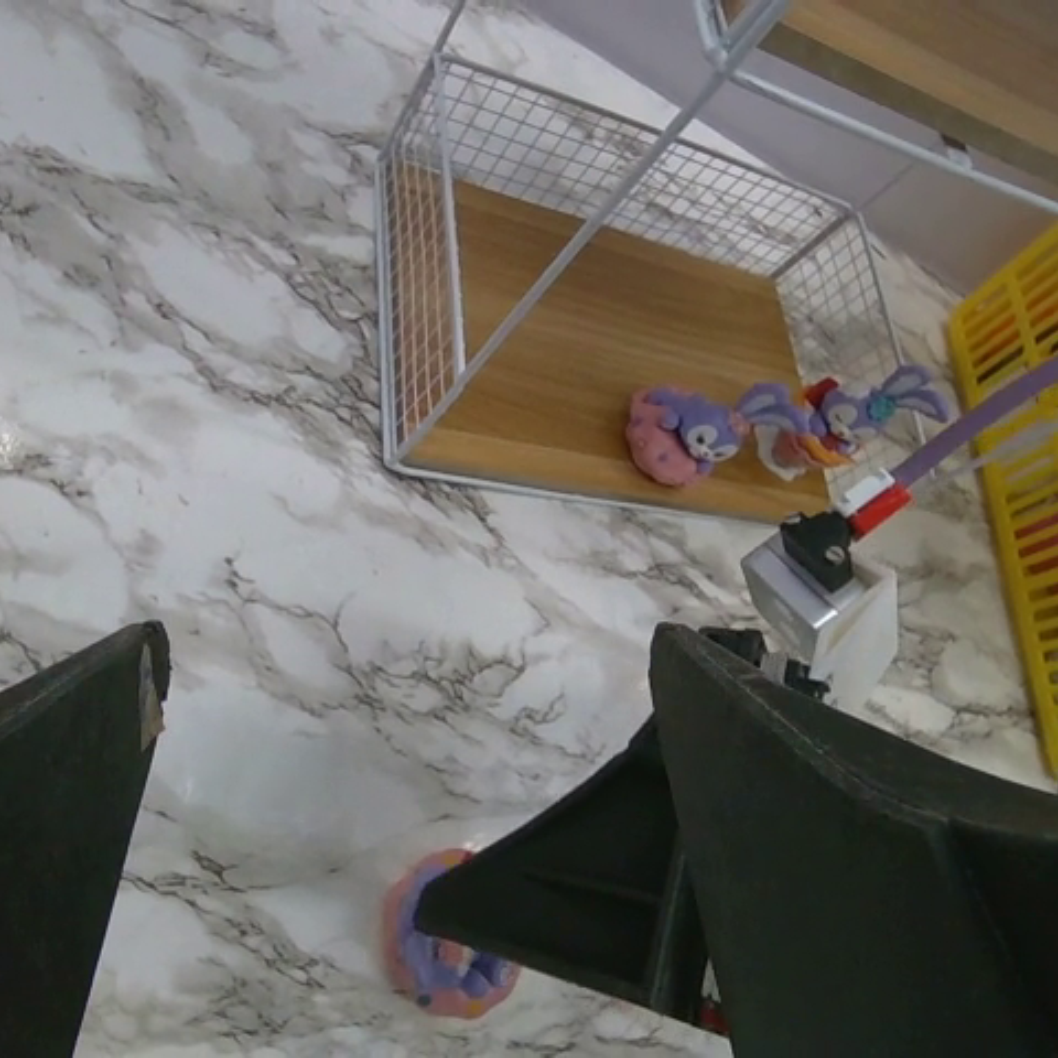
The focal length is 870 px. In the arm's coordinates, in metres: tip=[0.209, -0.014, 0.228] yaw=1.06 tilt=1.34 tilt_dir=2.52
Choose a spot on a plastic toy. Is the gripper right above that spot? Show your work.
Plastic toy: at (684, 430)
Where the gripper would land: (183, 808)
Gap right in the image ≈ 0.218 m
Gap up in the image ≈ 0.192 m
Image right, in the arm's axes = (cos(yaw), sin(yaw)) = (cos(1.06), sin(1.06)) = (0.489, 0.872)
Image up, in the arm's axes = (-sin(yaw), cos(yaw)) = (-0.872, 0.489)
Move = gap right · image right + gap up · image up = 0.218 · (0.489, 0.872) + 0.192 · (-0.872, 0.489) = (-0.061, 0.284) m
New position = tip + move = (0.209, -0.014) + (-0.061, 0.284) = (0.148, 0.270) m
Length of the move = √((-0.061)² + 0.284²) = 0.290 m
Lined up (within 0.02 m)? 0.290 ≥ 0.02, so no
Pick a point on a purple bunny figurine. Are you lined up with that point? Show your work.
Purple bunny figurine: at (845, 417)
Where the gripper would land: (183, 808)
Gap right in the image ≈ 0.315 m
Gap up in the image ≈ 0.215 m
Image right, in the arm's axes = (cos(yaw), sin(yaw)) = (cos(1.06), sin(1.06)) = (0.489, 0.872)
Image up, in the arm's axes = (-sin(yaw), cos(yaw)) = (-0.872, 0.489)
Move = gap right · image right + gap up · image up = 0.315 · (0.489, 0.872) + 0.215 · (-0.872, 0.489) = (-0.033, 0.380) m
New position = tip + move = (0.209, -0.014) + (-0.033, 0.380) = (0.176, 0.366) m
Length of the move = √((-0.033)² + 0.380²) = 0.381 m
Lined up (within 0.02 m)? 0.381 ≥ 0.02, so no
